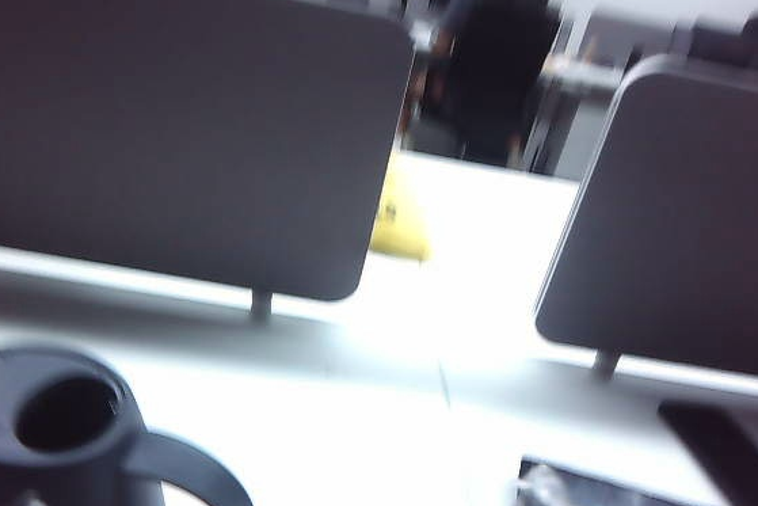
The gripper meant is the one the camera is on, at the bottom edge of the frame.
> What's the approach-axis offset to the can at (46, 464) from the fingertips?
(A) 11 centimeters
(B) 7 centimeters
(A) 11 centimeters
> Say whether the can at (46, 464) is left of the gripper.
(A) Yes
(B) No
(A) Yes
